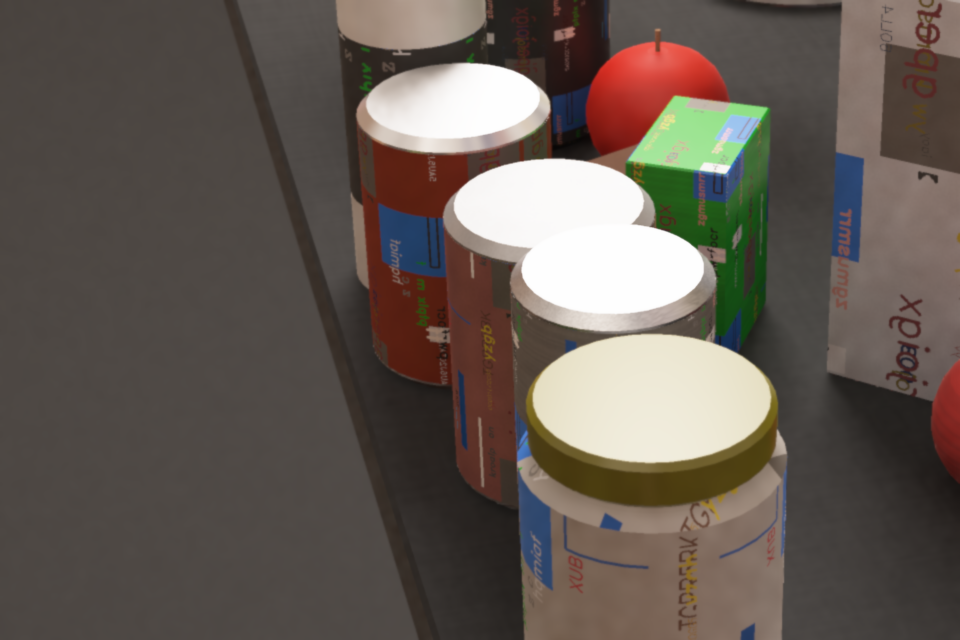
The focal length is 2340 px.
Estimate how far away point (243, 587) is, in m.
2.215
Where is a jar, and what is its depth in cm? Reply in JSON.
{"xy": [652, 495], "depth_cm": 63.7}
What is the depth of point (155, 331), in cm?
263.1
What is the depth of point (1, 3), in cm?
347.3
